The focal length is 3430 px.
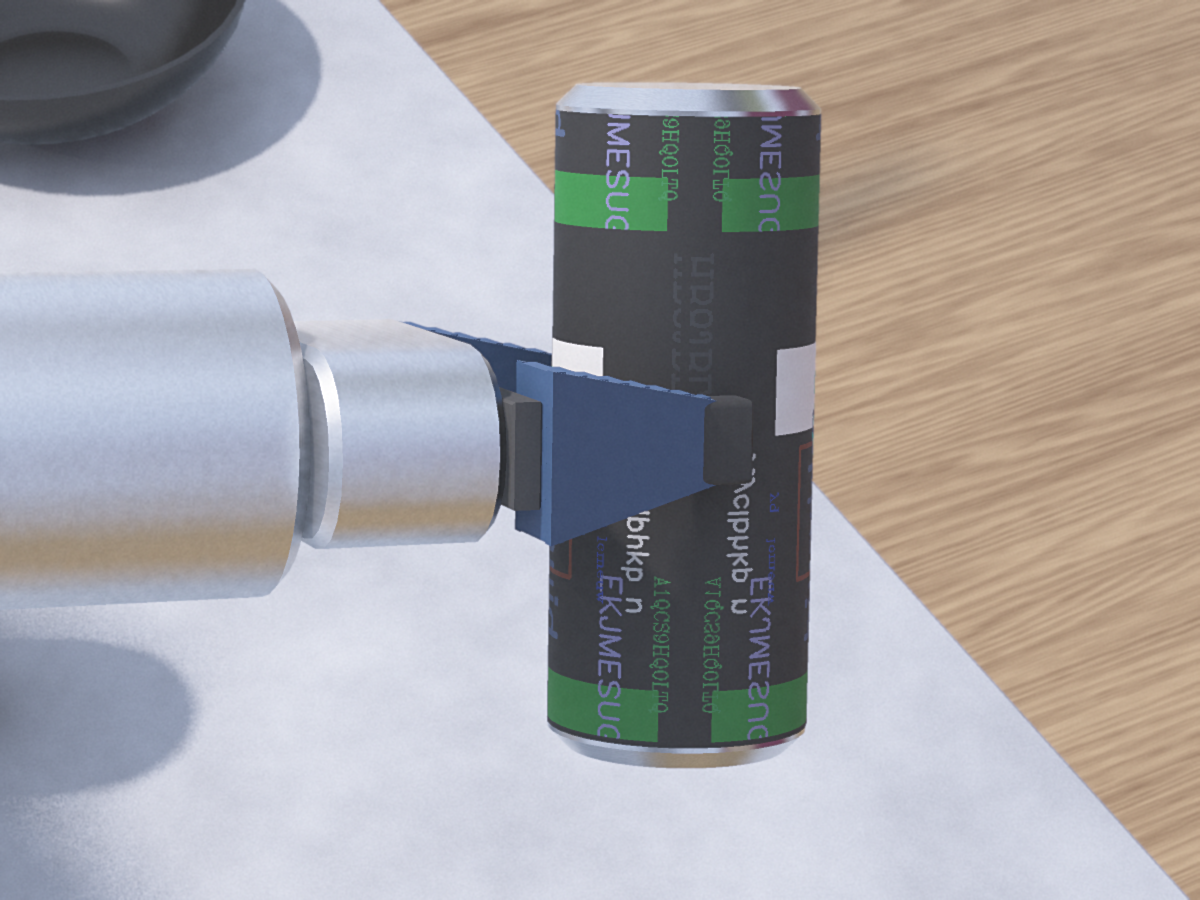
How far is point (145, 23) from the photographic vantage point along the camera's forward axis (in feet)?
4.403

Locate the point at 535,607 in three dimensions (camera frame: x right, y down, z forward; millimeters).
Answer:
(-21, 50, 1100)

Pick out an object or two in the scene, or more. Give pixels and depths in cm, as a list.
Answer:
- can [693, 315]: 66.4 cm

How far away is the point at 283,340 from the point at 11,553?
6.4 centimetres

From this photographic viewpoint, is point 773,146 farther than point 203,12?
No

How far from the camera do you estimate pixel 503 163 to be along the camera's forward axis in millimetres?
1288

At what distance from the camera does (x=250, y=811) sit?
1029 millimetres

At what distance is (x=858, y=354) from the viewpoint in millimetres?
2502

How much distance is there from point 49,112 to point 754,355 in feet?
2.040

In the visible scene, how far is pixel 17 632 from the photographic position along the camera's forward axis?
108.7 centimetres

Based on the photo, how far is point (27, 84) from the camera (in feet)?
4.314

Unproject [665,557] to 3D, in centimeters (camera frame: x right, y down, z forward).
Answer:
(1.3, 2.1, 67.1)

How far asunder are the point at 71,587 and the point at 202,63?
2.151 feet

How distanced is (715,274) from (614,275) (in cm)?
2.0

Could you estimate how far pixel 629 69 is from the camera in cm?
278.2

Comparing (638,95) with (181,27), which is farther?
(181,27)

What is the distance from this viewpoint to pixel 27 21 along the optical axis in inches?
53.04

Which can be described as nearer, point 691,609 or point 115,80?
point 691,609
